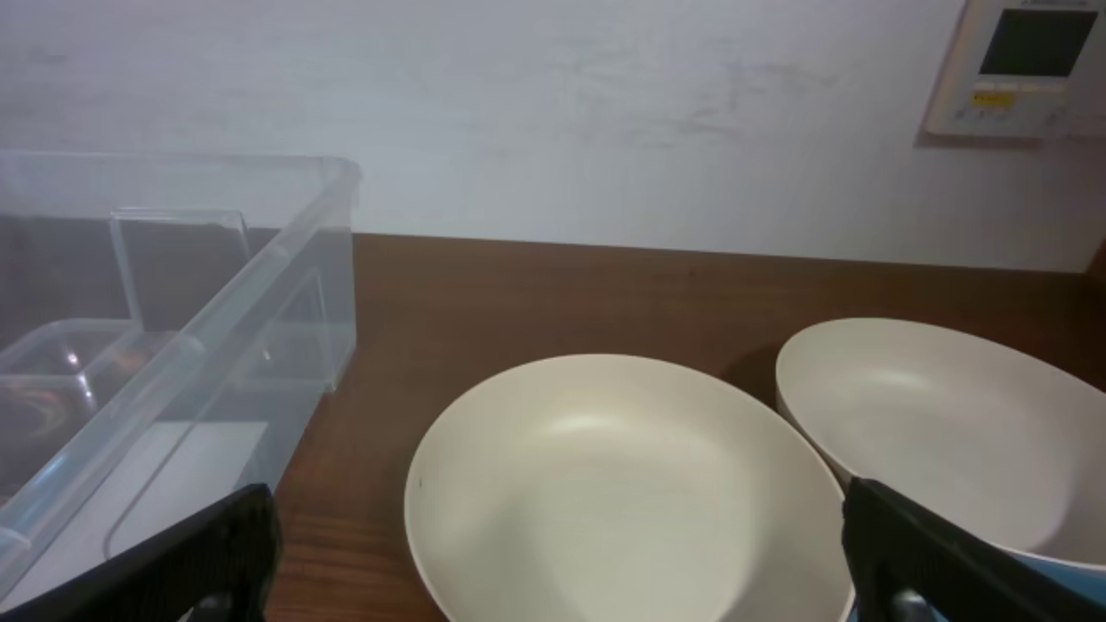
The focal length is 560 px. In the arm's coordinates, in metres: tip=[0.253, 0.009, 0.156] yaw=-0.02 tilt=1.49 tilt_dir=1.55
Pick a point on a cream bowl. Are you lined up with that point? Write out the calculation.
Cream bowl: at (616, 493)
Where the gripper would land if it went straight down: below the image
Error right in the image ≈ 0.043 m
Error up in the image ≈ 0.160 m
Image right, in the arm's axes = (cos(yaw), sin(yaw)) = (cos(-0.02), sin(-0.02)) = (1.000, -0.020)
Image up, in the arm's axes = (-sin(yaw), cos(yaw)) = (0.020, 1.000)
Move = error right × image right + error up × image up = 0.043 × (1.000, -0.020) + 0.160 × (0.020, 1.000) = (0.046, 0.159) m
New position = tip + move = (0.253, 0.009) + (0.046, 0.159) = (0.299, 0.168) m
Distance to move = √(0.046² + 0.159²) = 0.166 m
Lined up (within 0.02 m)? 0.166 ≥ 0.02, so no
